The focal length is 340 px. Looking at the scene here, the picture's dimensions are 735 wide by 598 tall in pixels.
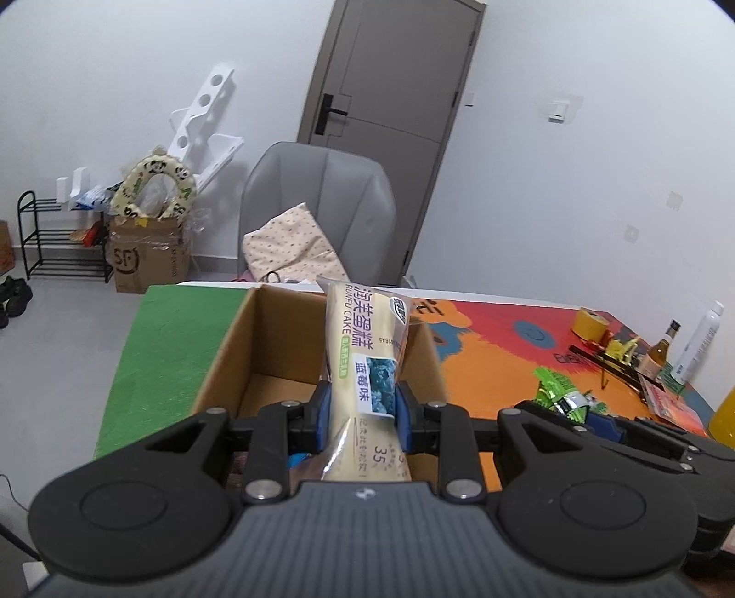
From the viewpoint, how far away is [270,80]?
144.5 centimetres

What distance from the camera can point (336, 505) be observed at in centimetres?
5.6

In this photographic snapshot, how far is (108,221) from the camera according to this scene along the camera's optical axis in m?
1.354

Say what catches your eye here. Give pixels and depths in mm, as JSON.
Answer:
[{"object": "counter", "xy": [487, 368], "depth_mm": 456}, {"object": "long cream cake packet", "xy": [365, 368], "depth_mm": 142}, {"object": "cardboard box", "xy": [229, 349], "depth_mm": 221}]

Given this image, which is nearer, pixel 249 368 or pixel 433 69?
pixel 249 368

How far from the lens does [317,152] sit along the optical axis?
1025mm

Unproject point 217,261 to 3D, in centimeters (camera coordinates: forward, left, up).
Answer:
(183.1, 84.0, 27.1)

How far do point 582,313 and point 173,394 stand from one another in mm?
752

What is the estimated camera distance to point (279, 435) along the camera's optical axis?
8.3 cm

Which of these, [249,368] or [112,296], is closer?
[249,368]

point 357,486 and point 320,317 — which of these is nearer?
point 357,486

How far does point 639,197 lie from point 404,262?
161.0 cm

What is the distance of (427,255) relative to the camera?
208.7 centimetres

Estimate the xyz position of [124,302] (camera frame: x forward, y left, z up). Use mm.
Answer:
(1445, 1230, 30)

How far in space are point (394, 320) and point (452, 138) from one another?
2.035m

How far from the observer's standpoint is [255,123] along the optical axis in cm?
155.3

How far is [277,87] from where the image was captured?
58.19 inches

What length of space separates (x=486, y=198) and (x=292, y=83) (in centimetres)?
116.9
